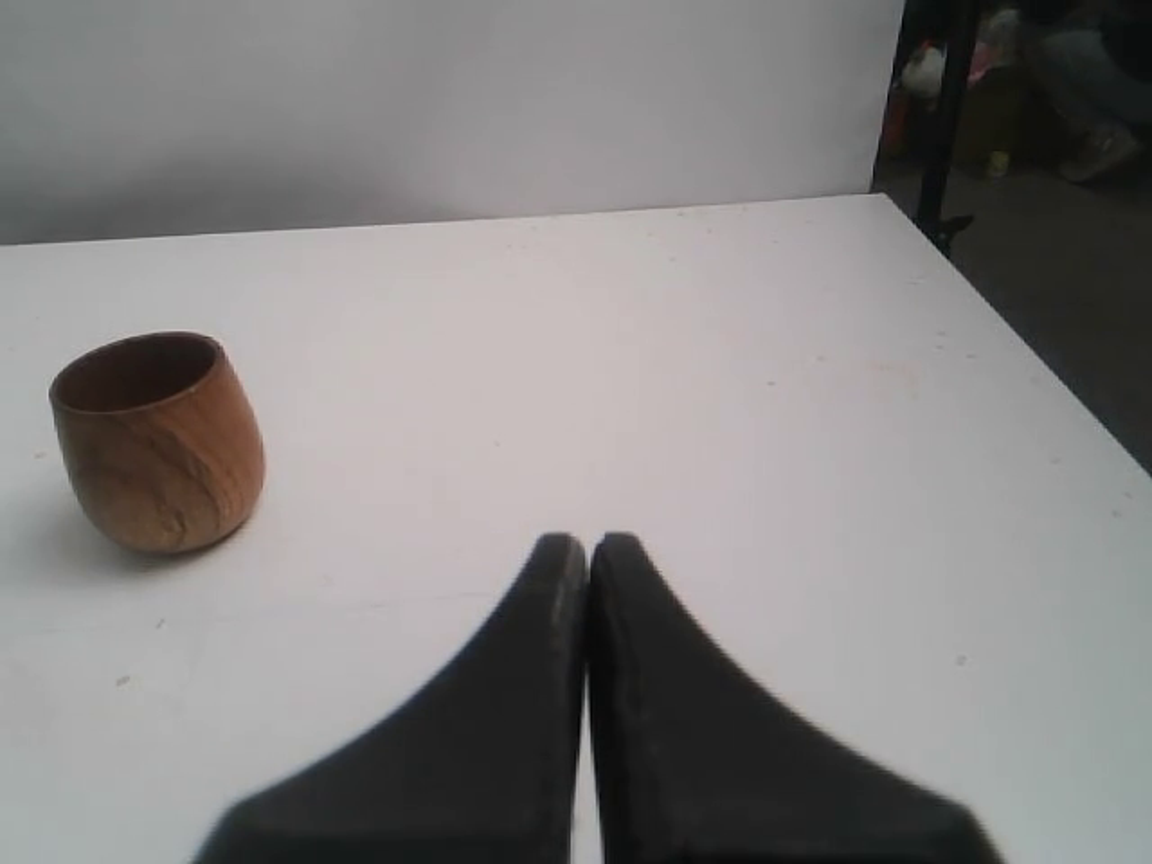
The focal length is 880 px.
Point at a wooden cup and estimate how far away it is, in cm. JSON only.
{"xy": [157, 432], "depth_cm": 34.7}
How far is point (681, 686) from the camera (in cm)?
8.0
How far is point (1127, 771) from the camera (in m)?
0.295
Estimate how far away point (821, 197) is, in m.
0.726
